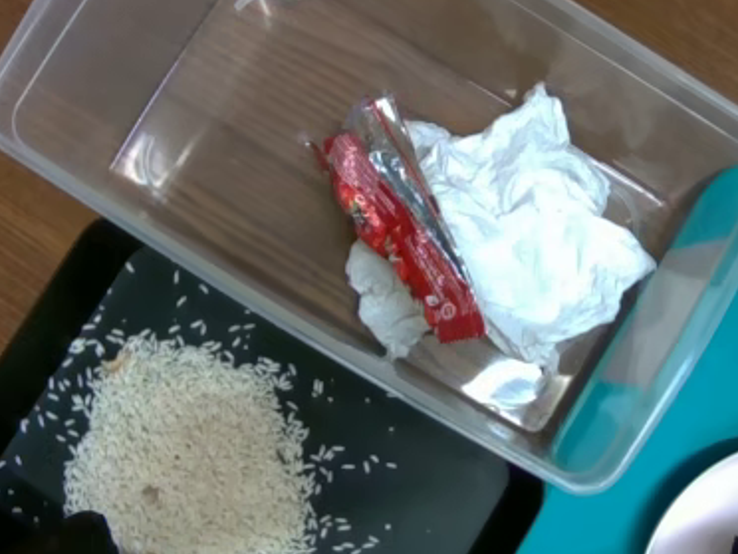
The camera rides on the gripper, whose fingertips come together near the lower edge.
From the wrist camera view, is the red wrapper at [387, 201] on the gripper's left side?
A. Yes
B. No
A
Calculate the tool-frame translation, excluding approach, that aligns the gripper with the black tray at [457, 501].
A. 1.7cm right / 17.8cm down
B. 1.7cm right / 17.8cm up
A
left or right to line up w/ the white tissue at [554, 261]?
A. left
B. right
B
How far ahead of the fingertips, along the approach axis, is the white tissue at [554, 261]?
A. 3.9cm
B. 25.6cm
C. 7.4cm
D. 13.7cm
B
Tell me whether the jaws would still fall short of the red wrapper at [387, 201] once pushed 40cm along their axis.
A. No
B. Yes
A
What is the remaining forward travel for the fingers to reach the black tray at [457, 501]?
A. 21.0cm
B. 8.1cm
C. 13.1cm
A
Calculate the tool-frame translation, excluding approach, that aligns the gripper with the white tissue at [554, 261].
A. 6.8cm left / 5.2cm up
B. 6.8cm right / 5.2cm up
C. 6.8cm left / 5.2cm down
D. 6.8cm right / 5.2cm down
D
